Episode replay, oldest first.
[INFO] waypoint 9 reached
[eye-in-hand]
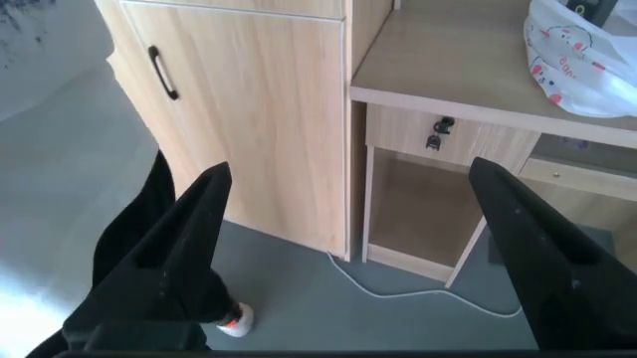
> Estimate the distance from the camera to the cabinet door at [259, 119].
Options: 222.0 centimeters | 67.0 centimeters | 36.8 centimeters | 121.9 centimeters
67.0 centimeters
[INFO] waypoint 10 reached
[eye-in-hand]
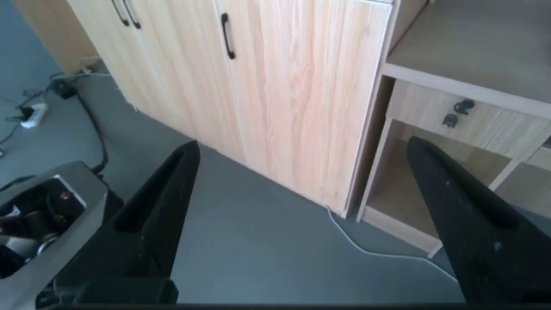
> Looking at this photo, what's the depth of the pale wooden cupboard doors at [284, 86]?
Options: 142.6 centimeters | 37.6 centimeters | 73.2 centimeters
73.2 centimeters
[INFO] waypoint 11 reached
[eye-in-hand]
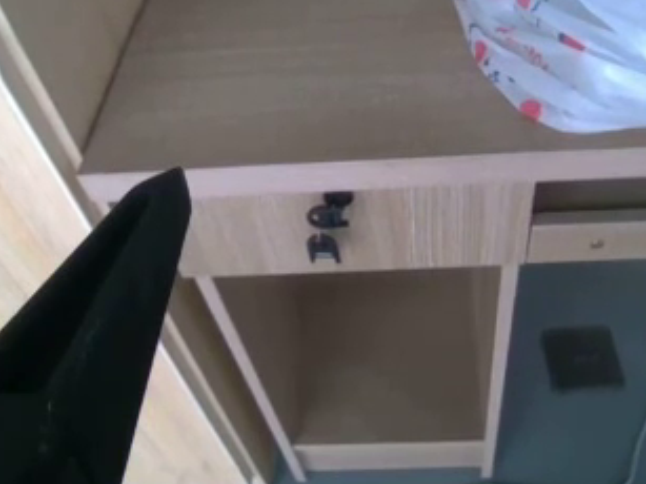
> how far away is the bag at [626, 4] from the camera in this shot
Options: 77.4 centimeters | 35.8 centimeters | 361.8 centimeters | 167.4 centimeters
35.8 centimeters
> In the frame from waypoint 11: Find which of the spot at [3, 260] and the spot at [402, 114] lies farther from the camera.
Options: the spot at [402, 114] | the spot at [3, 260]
the spot at [3, 260]
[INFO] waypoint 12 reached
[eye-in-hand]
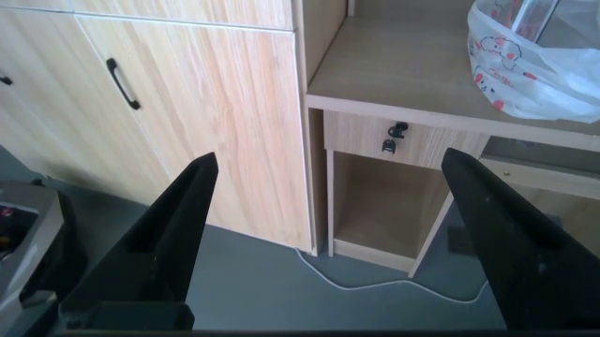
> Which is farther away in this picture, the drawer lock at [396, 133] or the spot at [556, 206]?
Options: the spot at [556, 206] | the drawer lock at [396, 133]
the spot at [556, 206]
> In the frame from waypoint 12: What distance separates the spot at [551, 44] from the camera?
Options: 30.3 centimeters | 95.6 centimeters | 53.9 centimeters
53.9 centimeters
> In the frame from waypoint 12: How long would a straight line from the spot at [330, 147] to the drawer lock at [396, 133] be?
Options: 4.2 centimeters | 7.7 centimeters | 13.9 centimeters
13.9 centimeters
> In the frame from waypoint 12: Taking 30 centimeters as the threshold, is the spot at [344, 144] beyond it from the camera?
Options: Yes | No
Yes
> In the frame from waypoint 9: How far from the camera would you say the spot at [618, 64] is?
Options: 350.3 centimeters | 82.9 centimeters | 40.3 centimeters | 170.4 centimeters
40.3 centimeters
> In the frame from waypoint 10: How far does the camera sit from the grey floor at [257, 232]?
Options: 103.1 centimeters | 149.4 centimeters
103.1 centimeters
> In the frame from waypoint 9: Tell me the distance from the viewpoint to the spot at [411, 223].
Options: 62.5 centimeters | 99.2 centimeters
99.2 centimeters
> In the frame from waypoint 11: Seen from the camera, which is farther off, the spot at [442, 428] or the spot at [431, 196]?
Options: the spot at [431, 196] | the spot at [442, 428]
the spot at [442, 428]
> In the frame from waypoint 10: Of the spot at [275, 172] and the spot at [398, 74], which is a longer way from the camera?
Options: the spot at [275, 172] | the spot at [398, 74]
the spot at [275, 172]
